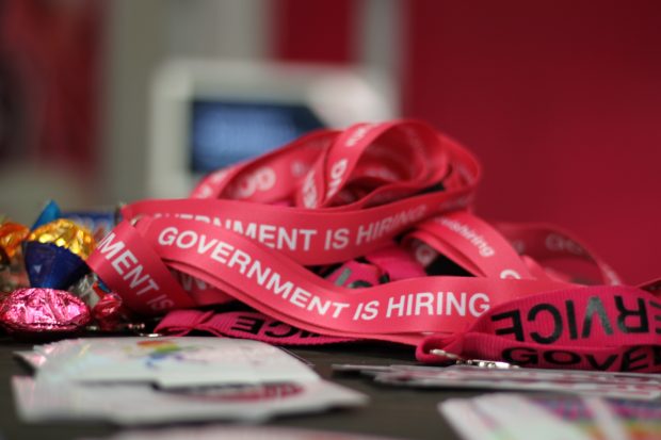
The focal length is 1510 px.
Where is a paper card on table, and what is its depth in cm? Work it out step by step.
Location: (176, 402)
Endpoints: (16, 402), (365, 398)
Apparent size = √((365 − 16)² + (402 − 398)²) = 349 px
Physical size ≈ 12.6 cm
Distance from the camera = focal length × physical size / apparent size = 1510 × 12.6 / 349 = 54.5 cm
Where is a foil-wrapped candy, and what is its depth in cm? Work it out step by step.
Location: (58, 254)
Endpoints: (31, 284), (81, 227)
Apparent size = √((81 − 31)² + (284 − 227)²) = 76 px
Physical size ≈ 3.6 cm
Distance from the camera = focal length × physical size / apparent size = 1510 × 3.6 / 76 = 71.5 cm
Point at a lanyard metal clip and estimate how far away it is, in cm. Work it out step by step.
Location: (472, 361)
Endpoints: (430, 353), (517, 368)
Apparent size = √((517 − 430)² + (368 − 353)²) = 88 px
Physical size ≈ 3.8 cm
Distance from the camera = focal length × physical size / apparent size = 1510 × 3.8 / 88 = 65.2 cm
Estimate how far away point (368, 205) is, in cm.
77.4
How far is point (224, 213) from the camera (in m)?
0.744
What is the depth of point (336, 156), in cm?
78.4
